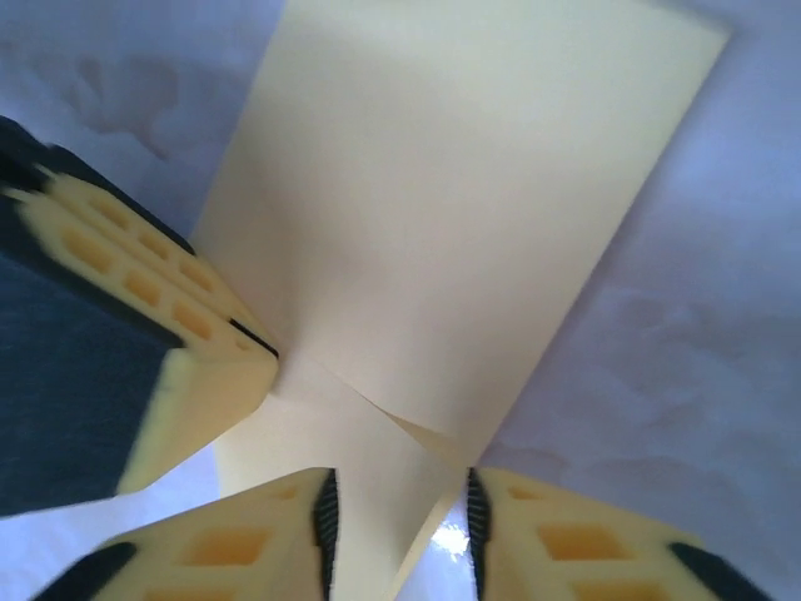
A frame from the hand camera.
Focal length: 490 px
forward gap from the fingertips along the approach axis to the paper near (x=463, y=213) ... 4.7 centimetres
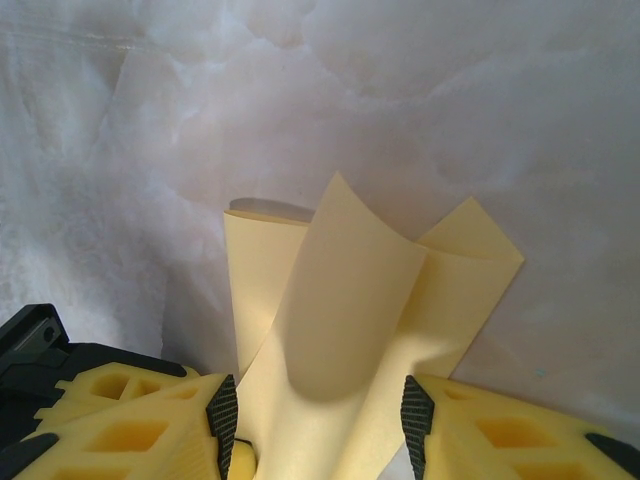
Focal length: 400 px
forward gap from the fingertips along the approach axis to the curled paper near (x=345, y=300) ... 1.1 centimetres
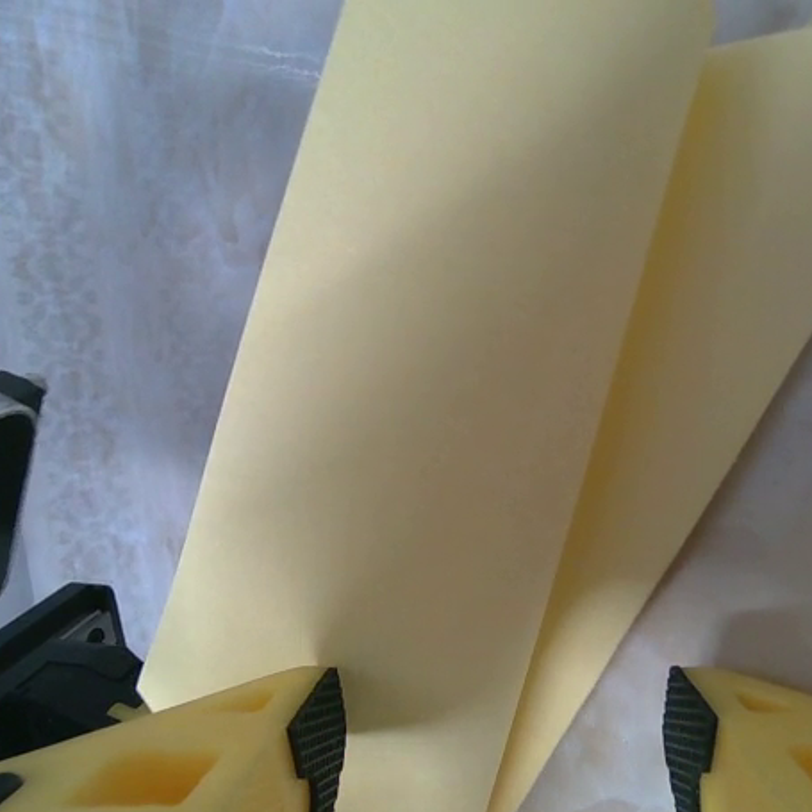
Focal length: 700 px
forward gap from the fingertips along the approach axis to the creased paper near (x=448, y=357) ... 2.3 centimetres
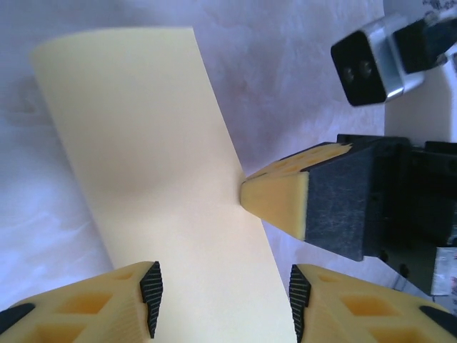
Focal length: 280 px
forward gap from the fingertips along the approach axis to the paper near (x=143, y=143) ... 6.0 centimetres
